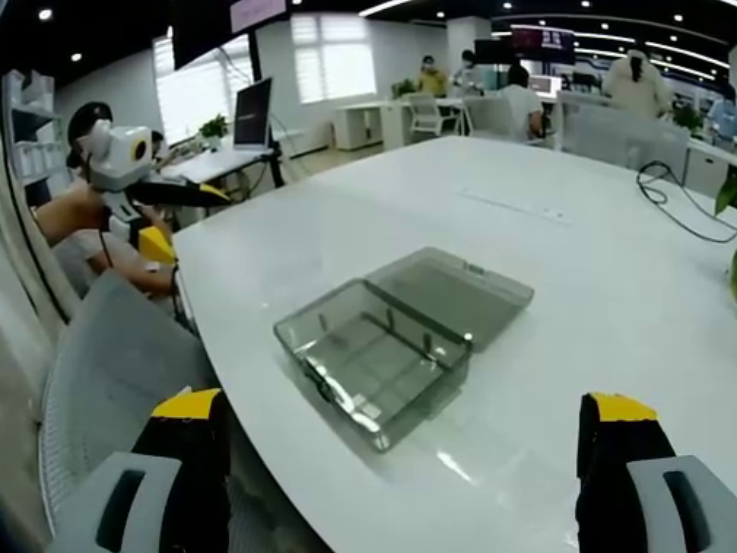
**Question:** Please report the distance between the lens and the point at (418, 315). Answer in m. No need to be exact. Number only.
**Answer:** 0.30

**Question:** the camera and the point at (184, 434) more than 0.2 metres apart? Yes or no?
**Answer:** no

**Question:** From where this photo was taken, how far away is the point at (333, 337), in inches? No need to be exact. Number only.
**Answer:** 14

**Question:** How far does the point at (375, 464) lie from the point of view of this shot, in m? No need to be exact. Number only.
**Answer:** 0.22

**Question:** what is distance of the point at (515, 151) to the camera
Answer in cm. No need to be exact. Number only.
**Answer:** 94

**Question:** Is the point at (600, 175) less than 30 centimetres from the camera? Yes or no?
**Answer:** no

